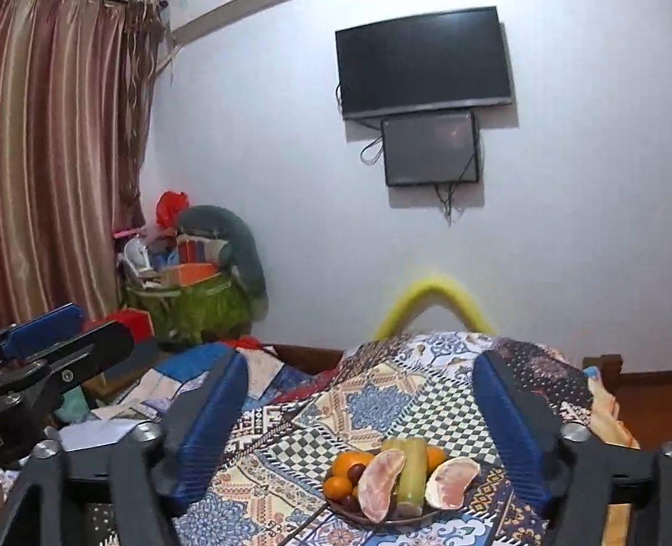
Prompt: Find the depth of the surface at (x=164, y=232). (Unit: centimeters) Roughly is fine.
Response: 200 cm

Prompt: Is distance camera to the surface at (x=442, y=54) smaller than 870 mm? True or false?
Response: False

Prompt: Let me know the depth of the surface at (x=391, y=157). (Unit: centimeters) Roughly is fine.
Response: 150 cm

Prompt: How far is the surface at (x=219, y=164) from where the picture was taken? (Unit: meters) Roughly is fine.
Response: 1.96 m

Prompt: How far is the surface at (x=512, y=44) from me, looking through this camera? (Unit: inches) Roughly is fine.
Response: 48 in

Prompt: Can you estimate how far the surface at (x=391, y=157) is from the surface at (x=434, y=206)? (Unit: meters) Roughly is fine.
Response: 0.28 m

